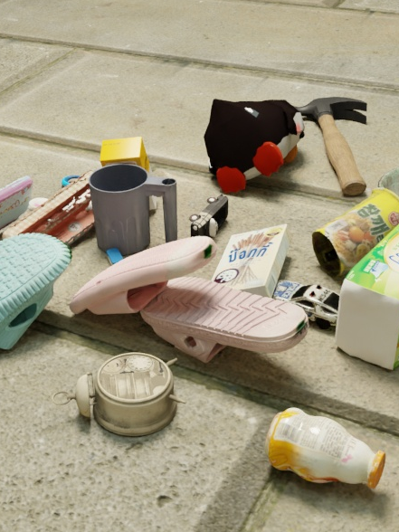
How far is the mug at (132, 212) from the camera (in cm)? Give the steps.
Edges: (129, 163), (129, 255)
Physical size ≈ 12.8 cm
Size in the image = 255 − 163 = 92 px
Focal length ≈ 830 px
Distance = focal length × physical size / size in the image = 830 × 12.8 / 92 = 115.5 cm
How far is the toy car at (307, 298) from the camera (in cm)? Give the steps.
Edges: (278, 282), (336, 321)
Physical size ≈ 8.6 cm
Size in the image = √((336 − 278)² + (321 − 282)²) = 70 px
Distance = focal length × physical size / size in the image = 830 × 8.6 / 70 = 102.0 cm
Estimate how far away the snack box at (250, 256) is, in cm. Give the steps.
Edges: (284, 224), (260, 295)
Physical size ≈ 9.8 cm
Size in the image = √((284 − 260)² + (295 − 224)²) = 75 px
Distance = focal length × physical size / size in the image = 830 × 9.8 / 75 = 108.5 cm
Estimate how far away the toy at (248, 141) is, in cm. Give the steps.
Edges: (203, 136), (302, 136)
Physical size ≈ 15.7 cm
Size in the image = 302 − 203 = 99 px
Distance = focal length × physical size / size in the image = 830 × 15.7 / 99 = 131.6 cm
